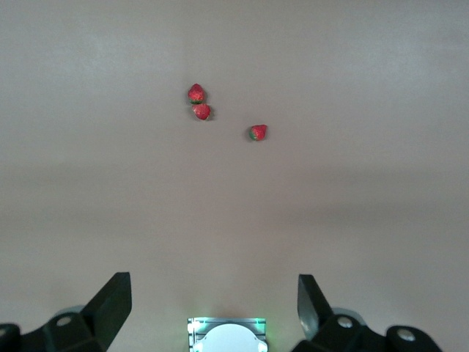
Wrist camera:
To bring the tool in line with the red strawberry at (x=196, y=94), nudge it left.
Only counting the approach direction, the red strawberry at (x=196, y=94) is forward of the fingertip plane by 0.400 m.
The gripper, to aim squarely at the red strawberry at (x=196, y=94), must move in the image up.
